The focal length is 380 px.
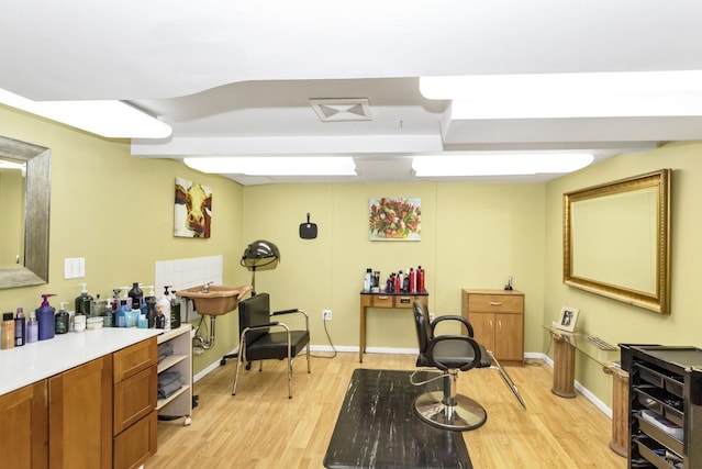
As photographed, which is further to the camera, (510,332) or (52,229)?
(510,332)

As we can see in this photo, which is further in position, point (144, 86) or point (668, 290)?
point (668, 290)

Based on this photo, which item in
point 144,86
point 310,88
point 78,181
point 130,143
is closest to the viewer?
point 144,86

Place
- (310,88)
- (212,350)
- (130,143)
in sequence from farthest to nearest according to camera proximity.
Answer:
(212,350), (130,143), (310,88)

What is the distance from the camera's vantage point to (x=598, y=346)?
285cm

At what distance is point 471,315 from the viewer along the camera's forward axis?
412cm

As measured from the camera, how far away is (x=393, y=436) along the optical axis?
2616mm

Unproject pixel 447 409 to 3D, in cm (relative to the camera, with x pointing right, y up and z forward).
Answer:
(76, -137, 295)

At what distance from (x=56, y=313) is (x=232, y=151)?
4.81 feet

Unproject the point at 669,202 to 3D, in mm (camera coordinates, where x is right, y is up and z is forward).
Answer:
(2036, 203, 2417)

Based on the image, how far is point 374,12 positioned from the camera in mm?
961

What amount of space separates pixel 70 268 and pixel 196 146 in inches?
44.3

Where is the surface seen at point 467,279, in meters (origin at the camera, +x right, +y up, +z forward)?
(1.39, -0.54, 4.51)

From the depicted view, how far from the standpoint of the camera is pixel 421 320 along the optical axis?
9.04ft

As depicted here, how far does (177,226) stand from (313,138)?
1.50m

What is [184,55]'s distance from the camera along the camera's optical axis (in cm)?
120

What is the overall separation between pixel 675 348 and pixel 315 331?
11.5ft

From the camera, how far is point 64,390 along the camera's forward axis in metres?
1.62

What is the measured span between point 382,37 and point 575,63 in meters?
0.67

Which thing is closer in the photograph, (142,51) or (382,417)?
(142,51)

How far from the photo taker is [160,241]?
10.2 ft

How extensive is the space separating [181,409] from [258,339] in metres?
0.89

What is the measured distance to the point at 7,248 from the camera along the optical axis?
76.7 inches
